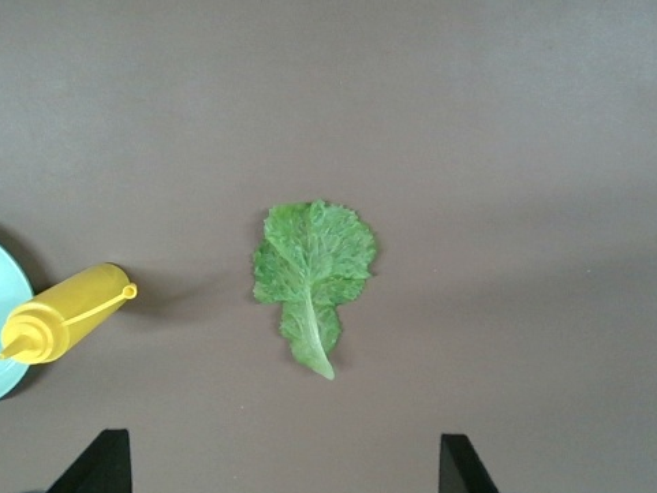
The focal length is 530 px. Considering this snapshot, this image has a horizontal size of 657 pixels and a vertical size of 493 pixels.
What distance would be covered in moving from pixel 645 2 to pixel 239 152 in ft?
1.303

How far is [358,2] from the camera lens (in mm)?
477

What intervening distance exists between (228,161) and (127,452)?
1.237ft

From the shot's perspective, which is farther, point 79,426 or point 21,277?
point 79,426

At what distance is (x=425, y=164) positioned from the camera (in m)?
0.505

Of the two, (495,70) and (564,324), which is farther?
(564,324)

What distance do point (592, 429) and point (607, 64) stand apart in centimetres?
37.4

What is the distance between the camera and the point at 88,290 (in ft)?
1.432

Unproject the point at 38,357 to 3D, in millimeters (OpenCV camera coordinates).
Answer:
(-209, 80, 375)

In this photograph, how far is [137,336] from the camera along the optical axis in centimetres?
53.0

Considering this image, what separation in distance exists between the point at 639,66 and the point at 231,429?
1.763 feet

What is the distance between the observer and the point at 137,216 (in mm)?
507

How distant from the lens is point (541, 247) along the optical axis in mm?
524

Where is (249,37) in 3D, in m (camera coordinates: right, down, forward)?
(-0.072, -0.189, 0.479)

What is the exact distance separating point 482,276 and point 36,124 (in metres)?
0.451

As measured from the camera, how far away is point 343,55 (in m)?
0.485

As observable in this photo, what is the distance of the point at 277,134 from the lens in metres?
0.496

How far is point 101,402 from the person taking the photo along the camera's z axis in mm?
542

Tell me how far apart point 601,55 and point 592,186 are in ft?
0.398

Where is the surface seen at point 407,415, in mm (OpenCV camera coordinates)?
(83, 179, 555)

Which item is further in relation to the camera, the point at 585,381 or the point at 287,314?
the point at 585,381
